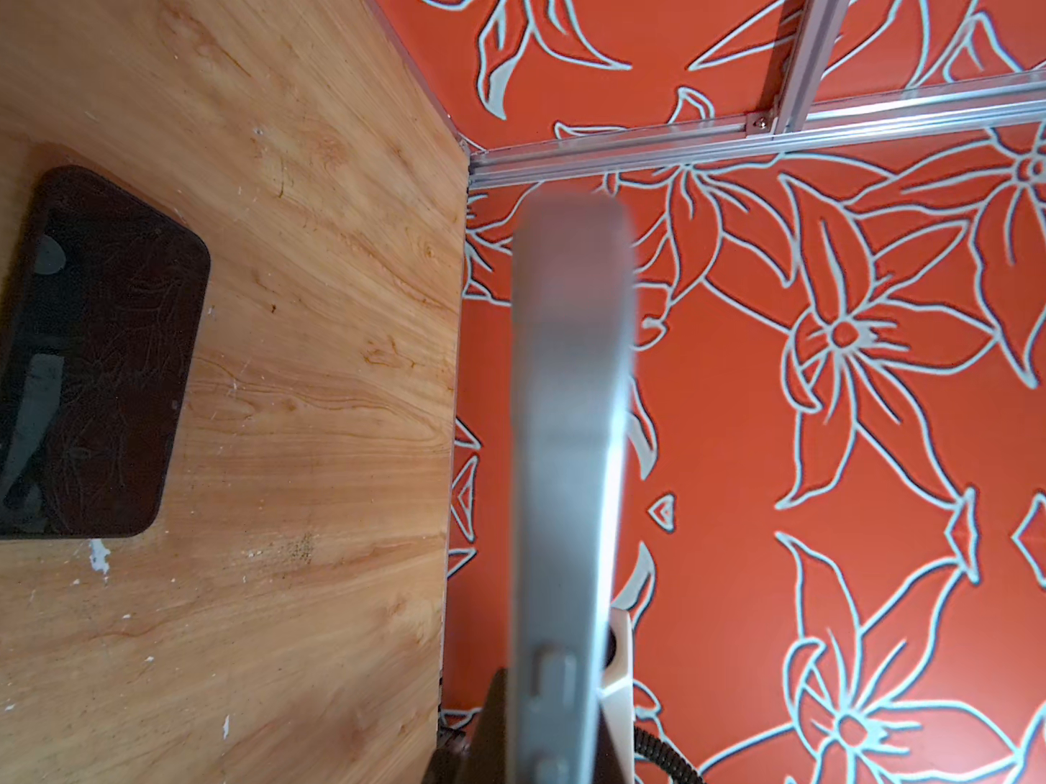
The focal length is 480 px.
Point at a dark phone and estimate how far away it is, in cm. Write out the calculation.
Location: (84, 379)
Endpoints: (43, 537), (137, 198)
Apparent size = sqrt((137 - 43)**2 + (537 - 198)**2) = 352 px
Physical size ~ 15.0 cm
Distance from the camera = focal length * physical size / apparent size = 480 * 15.0 / 352 = 20.5 cm
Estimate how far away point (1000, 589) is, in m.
0.495
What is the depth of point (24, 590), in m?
0.204
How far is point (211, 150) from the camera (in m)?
0.283
